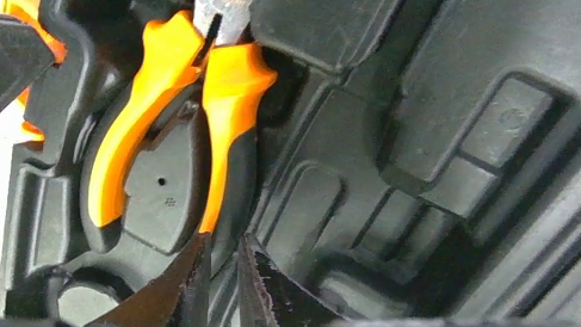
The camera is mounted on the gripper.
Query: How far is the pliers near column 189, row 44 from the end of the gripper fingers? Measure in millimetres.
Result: The gap from the gripper tips to the pliers near column 189, row 44 is around 62 millimeters.
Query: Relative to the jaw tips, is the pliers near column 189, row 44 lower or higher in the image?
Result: The pliers near column 189, row 44 is higher in the image.
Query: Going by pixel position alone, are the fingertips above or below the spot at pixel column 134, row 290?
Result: The fingertips appear above the spot at pixel column 134, row 290 in the picture.
